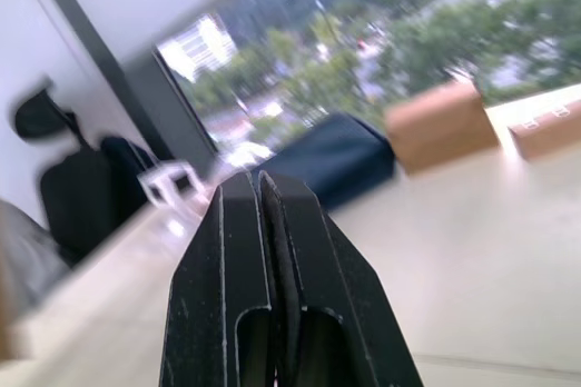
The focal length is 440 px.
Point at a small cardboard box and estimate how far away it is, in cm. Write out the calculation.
Position in the image: (430, 132)
Edge pixels: (391, 142), (484, 110)
Span in pixels = sqrt((484 - 391)^2 + (142 - 110)^2) = 98 px
Real span: about 10.3 cm
Depth = focal length * real span / span in pixels = 440 * 10.3 / 98 = 46.2 cm
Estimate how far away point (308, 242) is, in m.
0.070
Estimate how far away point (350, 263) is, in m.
0.069
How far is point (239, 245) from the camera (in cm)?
7.0
